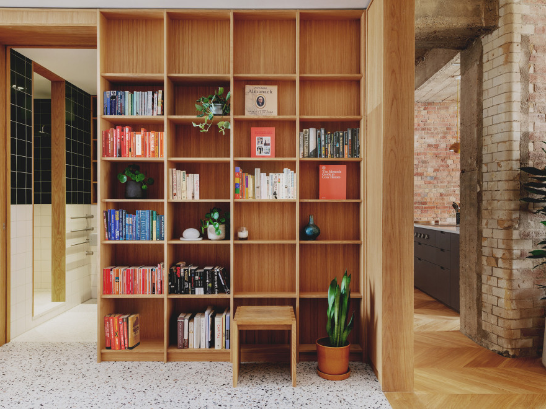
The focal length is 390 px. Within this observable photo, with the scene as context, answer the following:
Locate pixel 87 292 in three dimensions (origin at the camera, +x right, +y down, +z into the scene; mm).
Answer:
(-2482, 1172, 5282)

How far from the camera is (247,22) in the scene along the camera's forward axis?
11.1 ft

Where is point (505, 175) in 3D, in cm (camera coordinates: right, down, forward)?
(192, -24, 324)

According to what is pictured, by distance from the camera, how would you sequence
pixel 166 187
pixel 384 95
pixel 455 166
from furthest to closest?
pixel 455 166 > pixel 166 187 > pixel 384 95

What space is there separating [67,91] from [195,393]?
3.94 metres

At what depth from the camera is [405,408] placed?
2476mm

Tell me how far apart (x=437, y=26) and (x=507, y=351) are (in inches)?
111

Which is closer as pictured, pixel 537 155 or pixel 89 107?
pixel 537 155

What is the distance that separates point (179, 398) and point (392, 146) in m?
2.22

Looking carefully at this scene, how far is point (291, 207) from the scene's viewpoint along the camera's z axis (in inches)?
137

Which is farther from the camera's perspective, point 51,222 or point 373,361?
point 51,222

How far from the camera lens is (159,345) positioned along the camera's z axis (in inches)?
131

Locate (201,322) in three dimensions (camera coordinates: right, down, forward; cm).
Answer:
(-58, 96, 322)

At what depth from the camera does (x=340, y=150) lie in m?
3.28

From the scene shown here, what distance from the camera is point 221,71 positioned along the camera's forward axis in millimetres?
3404

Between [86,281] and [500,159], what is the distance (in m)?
5.02

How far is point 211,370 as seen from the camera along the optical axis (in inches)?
121

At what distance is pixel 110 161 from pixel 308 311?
2144mm

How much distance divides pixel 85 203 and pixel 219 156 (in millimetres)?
2717

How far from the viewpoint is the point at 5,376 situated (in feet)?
9.61

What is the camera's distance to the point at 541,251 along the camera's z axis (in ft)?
9.90

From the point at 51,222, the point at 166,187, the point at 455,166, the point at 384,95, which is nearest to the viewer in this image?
the point at 384,95
